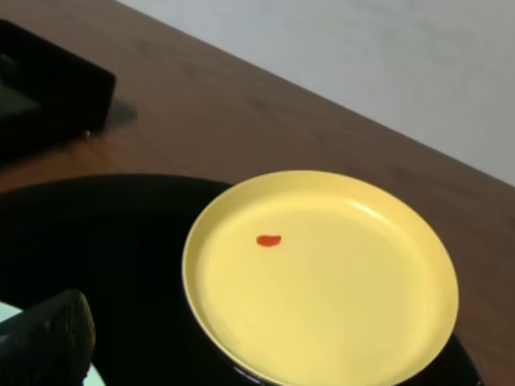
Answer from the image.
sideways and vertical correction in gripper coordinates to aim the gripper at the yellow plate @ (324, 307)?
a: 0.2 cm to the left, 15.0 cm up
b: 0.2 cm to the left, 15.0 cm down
b
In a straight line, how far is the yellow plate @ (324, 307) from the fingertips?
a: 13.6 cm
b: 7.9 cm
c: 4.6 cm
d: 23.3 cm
d
